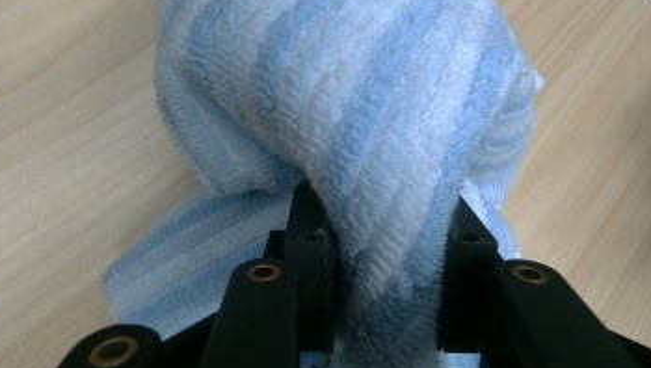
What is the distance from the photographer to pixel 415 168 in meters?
0.08

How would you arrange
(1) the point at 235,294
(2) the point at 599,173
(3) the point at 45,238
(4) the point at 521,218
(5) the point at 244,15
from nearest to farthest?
(1) the point at 235,294 → (5) the point at 244,15 → (3) the point at 45,238 → (4) the point at 521,218 → (2) the point at 599,173

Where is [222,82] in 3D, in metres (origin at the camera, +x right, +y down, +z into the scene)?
(-0.023, -0.023, 0.092)

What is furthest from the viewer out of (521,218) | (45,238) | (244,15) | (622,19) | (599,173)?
(622,19)

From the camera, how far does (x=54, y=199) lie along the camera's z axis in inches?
6.09

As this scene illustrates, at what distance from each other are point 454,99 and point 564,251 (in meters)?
0.18

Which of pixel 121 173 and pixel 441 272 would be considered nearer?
pixel 441 272

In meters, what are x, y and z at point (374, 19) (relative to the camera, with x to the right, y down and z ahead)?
(0.011, -0.035, 0.086)

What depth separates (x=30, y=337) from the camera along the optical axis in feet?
0.47

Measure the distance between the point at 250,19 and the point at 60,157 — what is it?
0.12 meters

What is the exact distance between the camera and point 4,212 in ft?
0.49

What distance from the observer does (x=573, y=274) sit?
0.706ft

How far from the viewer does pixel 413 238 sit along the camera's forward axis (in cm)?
7.7

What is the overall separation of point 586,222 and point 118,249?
0.24 metres

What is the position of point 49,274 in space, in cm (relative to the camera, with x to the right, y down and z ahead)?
(-10.0, 3.3, 14.8)

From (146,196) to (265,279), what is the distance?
11.3cm

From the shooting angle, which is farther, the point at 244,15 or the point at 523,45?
the point at 523,45

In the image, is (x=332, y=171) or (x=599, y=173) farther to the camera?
(x=599, y=173)

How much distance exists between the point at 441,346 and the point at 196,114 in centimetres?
7.9

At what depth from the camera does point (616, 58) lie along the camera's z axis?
26.7cm

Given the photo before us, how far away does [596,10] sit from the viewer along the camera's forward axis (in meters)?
0.27

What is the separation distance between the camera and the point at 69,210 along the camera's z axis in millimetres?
155

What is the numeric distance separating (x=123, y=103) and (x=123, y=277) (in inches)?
2.93
